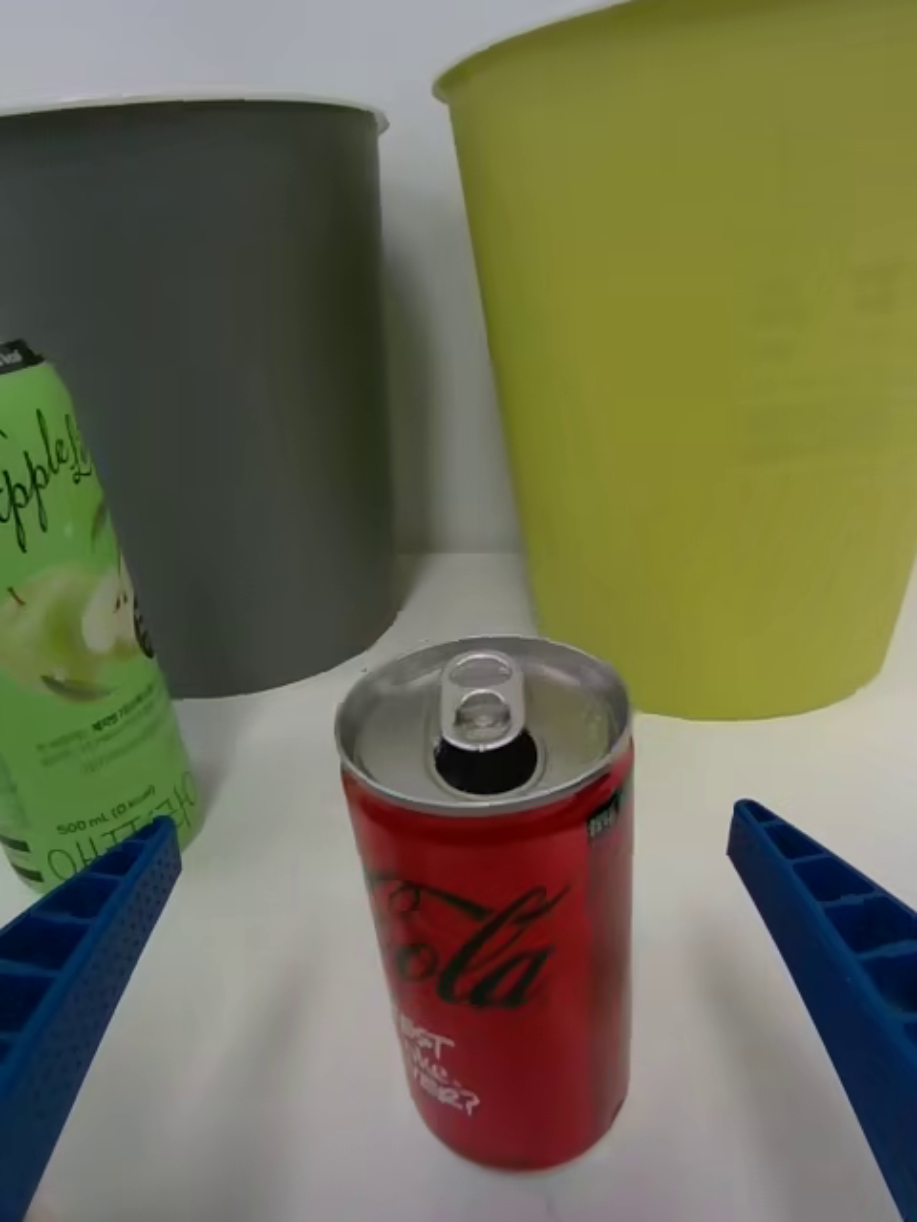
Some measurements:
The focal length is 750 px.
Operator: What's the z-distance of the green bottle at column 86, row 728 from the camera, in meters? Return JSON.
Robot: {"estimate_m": 0.220}
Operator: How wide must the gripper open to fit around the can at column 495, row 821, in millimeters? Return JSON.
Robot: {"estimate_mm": 48}
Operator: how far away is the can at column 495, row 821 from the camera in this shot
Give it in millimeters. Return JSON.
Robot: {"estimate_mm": 112}
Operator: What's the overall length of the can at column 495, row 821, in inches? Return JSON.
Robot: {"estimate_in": 4.4}
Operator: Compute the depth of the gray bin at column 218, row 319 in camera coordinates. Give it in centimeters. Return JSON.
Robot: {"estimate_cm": 28.0}
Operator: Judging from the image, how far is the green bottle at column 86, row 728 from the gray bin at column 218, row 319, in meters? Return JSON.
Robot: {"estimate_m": 0.157}
